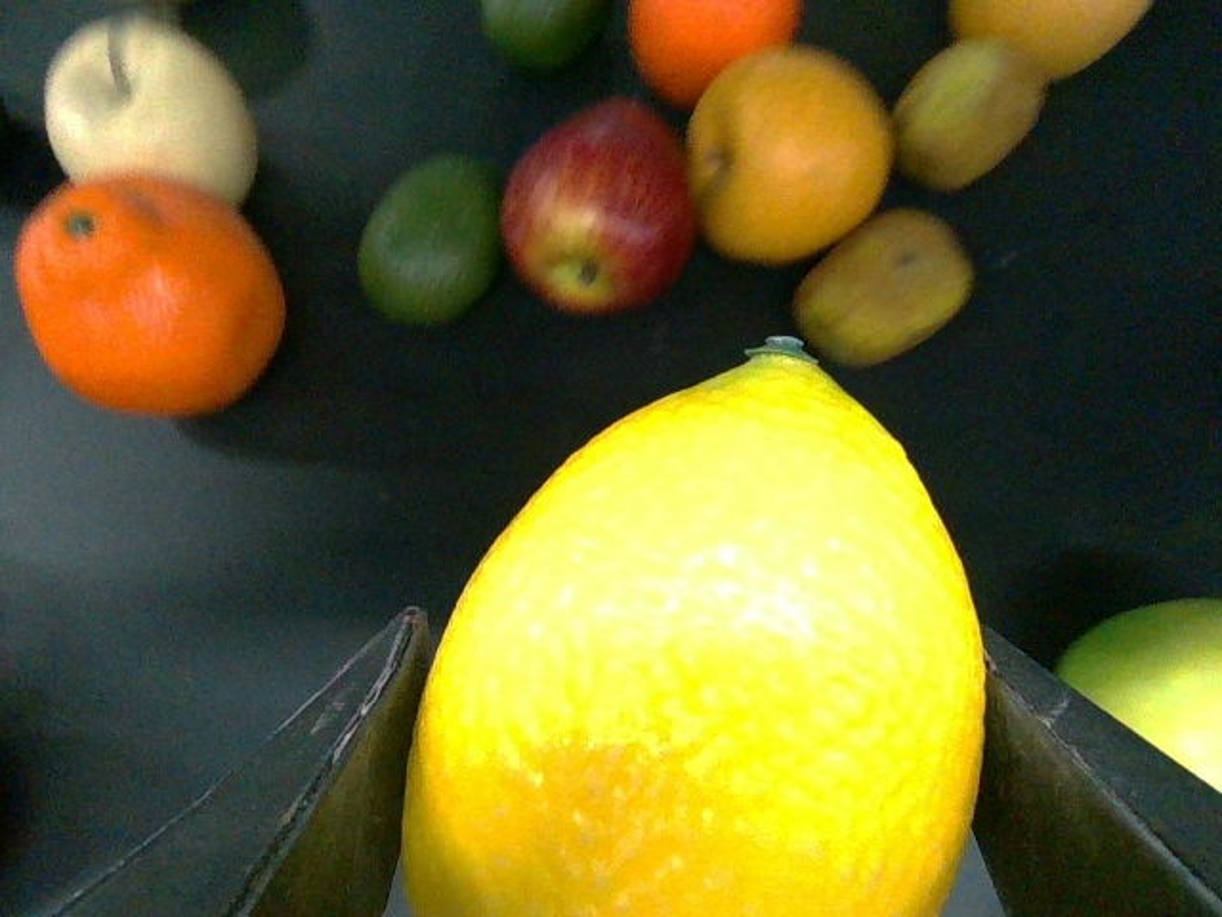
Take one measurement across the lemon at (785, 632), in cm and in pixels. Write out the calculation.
Actual span ≈ 5.8 cm
Endpoints: (445, 632), (980, 632)
Apparent span = 980 - 445 = 535 px
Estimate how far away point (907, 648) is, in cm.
7.2
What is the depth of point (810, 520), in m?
0.073
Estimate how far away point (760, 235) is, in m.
0.329
